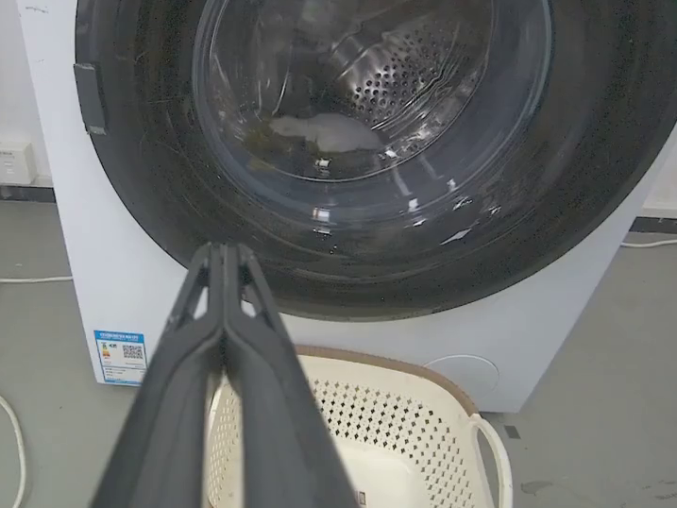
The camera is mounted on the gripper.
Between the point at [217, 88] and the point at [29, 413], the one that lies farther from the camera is the point at [29, 413].
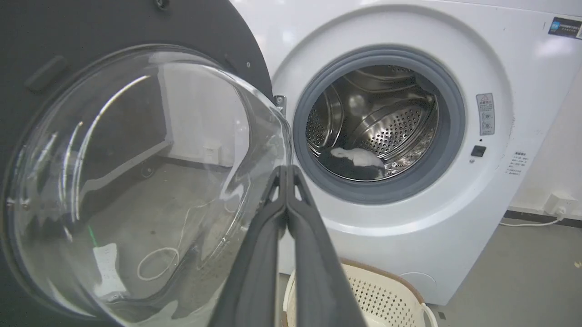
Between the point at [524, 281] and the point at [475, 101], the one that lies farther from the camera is the point at [524, 281].
